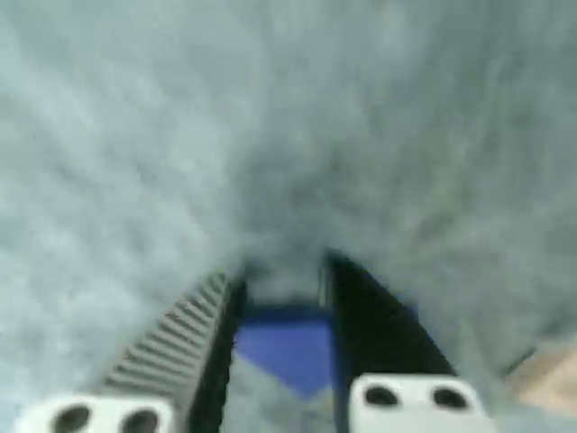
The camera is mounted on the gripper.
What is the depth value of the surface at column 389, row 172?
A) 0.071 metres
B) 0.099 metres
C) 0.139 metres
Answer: B
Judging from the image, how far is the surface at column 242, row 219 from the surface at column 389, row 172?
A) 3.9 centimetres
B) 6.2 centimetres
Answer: A
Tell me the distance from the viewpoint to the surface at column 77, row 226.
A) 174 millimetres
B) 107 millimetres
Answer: B
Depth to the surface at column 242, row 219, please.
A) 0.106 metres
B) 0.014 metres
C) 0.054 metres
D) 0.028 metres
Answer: A
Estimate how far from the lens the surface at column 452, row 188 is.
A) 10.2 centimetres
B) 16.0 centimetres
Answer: A
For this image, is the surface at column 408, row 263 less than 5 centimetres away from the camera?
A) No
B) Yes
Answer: A
